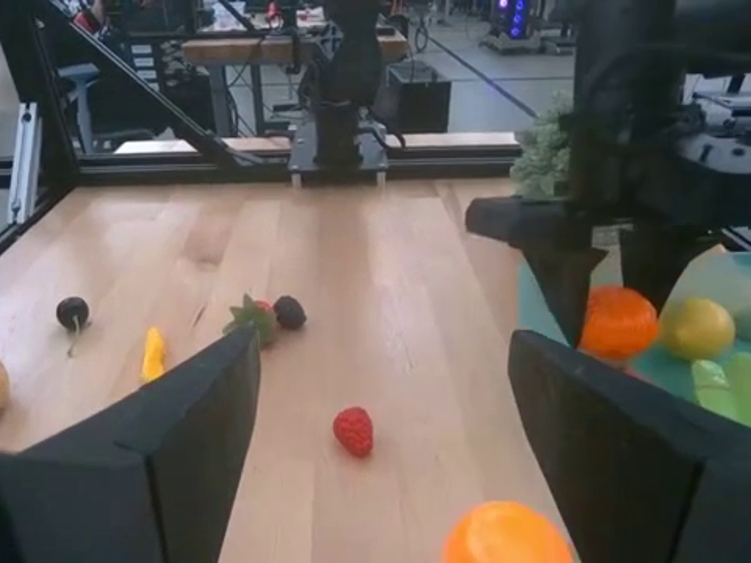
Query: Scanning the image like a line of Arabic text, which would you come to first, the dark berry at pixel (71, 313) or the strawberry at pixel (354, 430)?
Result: the strawberry
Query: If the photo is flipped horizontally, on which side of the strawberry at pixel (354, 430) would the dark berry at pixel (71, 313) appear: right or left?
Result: right
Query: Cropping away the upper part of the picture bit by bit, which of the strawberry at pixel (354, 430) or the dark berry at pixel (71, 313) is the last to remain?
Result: the strawberry
